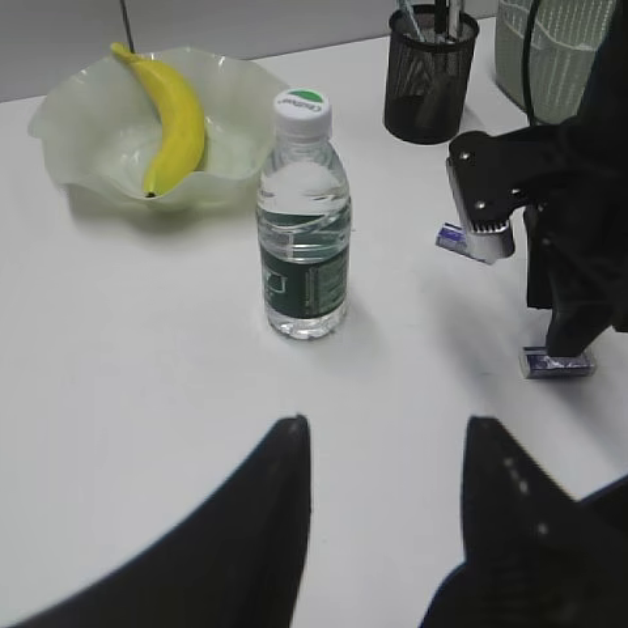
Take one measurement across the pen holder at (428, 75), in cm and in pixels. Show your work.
Actual span ≈ 7.4 cm
Opposite edges: (387, 72), (467, 76)
Span in pixels = sqrt((467 - 387)^2 + (76 - 72)^2) = 80 px
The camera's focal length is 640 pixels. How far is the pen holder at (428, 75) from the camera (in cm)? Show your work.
Distance = focal length * actual span / span in pixels = 640 * 7.4 / 80 = 59.2 cm
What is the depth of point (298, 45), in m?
0.738
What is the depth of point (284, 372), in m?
0.430
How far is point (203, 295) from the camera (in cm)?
47.3
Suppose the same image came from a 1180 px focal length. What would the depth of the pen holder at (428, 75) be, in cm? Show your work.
Distance = focal length * actual span / span in pixels = 1180 * 7.4 / 80 = 109.2 cm
